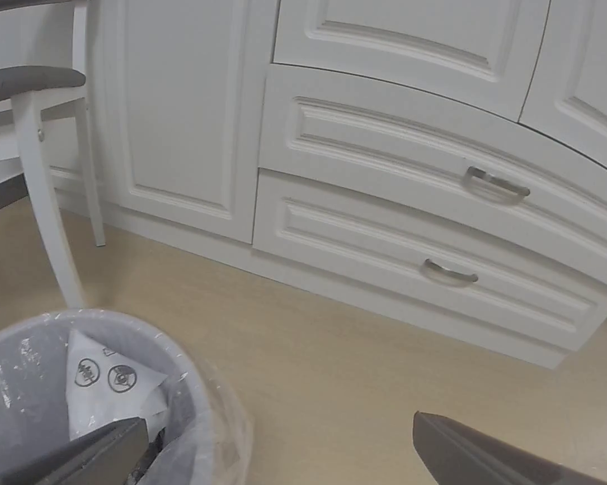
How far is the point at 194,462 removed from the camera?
0.442ft

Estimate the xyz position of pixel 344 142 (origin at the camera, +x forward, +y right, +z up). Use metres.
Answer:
(0.469, 0.069, 0.163)

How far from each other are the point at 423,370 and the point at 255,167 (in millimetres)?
509

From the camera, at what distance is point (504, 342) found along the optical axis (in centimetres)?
56.6

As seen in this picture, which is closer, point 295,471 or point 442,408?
point 295,471

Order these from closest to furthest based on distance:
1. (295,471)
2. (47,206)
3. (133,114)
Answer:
(47,206) < (295,471) < (133,114)

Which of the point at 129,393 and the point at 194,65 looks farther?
the point at 194,65

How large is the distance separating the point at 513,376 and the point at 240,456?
25.65 inches

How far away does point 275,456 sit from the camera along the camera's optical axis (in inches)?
13.23

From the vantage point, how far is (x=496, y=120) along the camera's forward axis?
38.4 centimetres

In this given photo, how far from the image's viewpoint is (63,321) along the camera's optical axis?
0.197 metres

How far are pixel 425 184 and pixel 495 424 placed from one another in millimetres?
455

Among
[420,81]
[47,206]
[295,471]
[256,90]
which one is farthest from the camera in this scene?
[256,90]

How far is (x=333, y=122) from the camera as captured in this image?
0.457 metres

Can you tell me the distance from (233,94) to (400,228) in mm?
384

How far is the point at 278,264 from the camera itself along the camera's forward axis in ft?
2.110

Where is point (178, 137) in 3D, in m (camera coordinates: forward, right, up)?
(0.555, -0.253, 0.223)

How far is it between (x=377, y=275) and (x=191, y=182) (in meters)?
0.438

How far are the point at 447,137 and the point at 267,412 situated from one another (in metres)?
0.502

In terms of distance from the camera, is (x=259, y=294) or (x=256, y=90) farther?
(x=259, y=294)

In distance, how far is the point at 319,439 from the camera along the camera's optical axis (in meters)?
0.370

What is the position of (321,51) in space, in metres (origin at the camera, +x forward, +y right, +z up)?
(0.420, 0.034, 0.302)

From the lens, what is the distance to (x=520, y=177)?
15.96 inches
